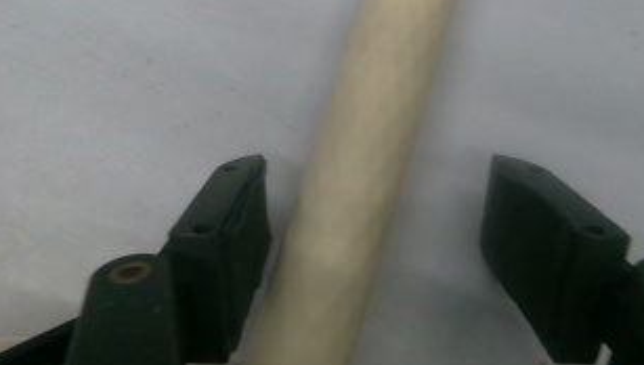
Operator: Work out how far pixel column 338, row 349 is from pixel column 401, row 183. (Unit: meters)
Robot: 0.042 m
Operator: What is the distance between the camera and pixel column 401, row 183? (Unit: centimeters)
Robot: 10.6 cm
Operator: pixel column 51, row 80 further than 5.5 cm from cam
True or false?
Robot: True
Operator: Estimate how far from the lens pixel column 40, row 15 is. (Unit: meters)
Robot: 0.129 m
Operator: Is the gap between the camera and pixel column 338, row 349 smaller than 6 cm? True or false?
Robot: False
